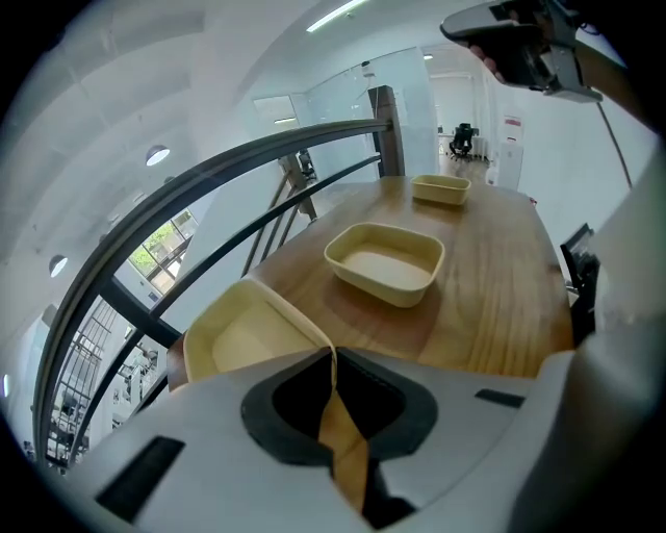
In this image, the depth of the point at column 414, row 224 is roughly 32.6 cm.
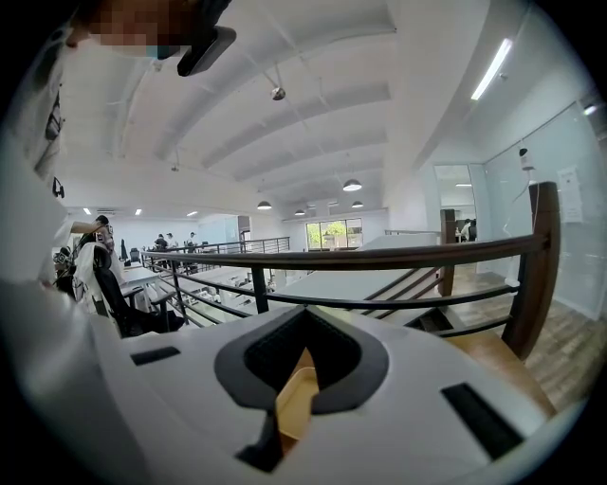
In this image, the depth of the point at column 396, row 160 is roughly 307.3 cm.
